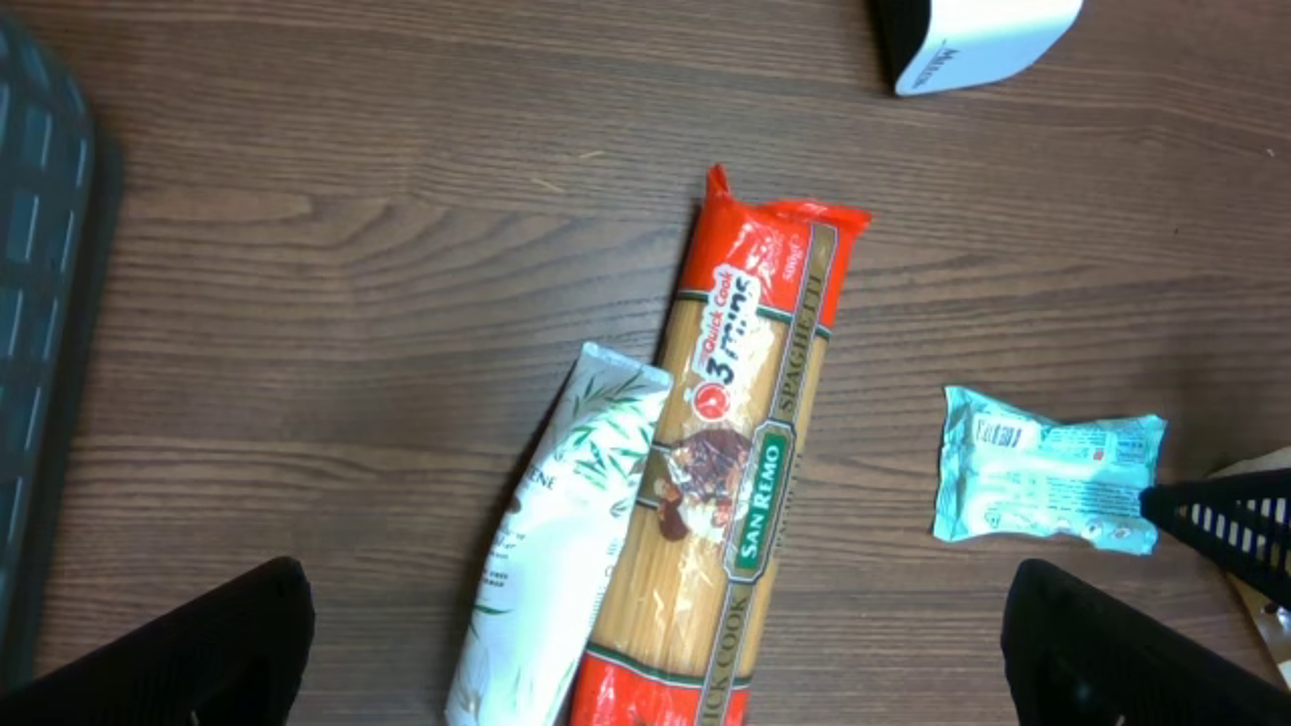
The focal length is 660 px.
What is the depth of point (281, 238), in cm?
32.4
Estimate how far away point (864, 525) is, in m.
0.36
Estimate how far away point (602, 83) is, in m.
0.35
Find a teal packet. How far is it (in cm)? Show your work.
Position in the image: (1045, 476)
Edge pixels: (941, 463), (1152, 479)
Span in pixels = √((1152 - 941)² + (479 - 463)²) = 212 px
True span ≈ 11.6 cm
Distance from the camera = focal length × true span / span in pixels = 660 × 11.6 / 212 = 36.1 cm
